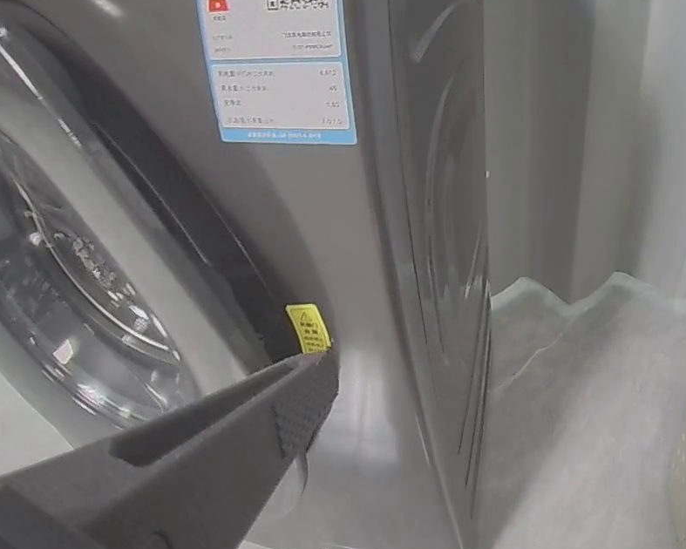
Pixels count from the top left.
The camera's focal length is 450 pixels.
distance from camera to the spot at pixel <168, 285>:
228 millimetres
distance from camera to the spot at pixel <494, 81>:
642 millimetres
distance from camera to the spot at pixel <243, 63>:
186 millimetres
distance from camera to the spot at pixel <288, 31>:
169 millimetres
distance from camera to the spot at pixel <604, 403>:
681 millimetres
distance from camera to the spot at pixel <681, 319>:
746 millimetres
the spot at pixel <405, 498> observed depth:
396 millimetres
